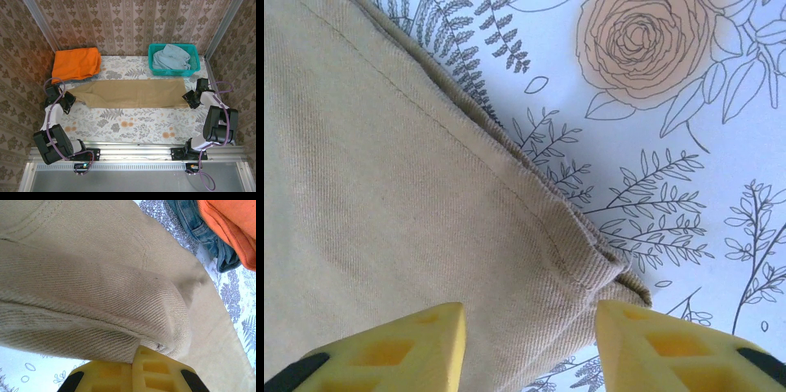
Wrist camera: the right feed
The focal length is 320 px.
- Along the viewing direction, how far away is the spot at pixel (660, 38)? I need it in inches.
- Looks like 3.7 in.
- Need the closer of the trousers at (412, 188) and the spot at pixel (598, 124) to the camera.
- Pretty sure it's the spot at pixel (598, 124).
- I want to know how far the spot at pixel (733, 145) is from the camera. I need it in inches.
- 3.7 in.
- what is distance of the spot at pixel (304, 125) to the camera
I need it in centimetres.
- Roughly 15.5 cm.
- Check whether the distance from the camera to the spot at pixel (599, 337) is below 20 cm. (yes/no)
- Yes.
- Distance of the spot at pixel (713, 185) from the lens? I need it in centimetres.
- It's roughly 9.9 cm from the lens.
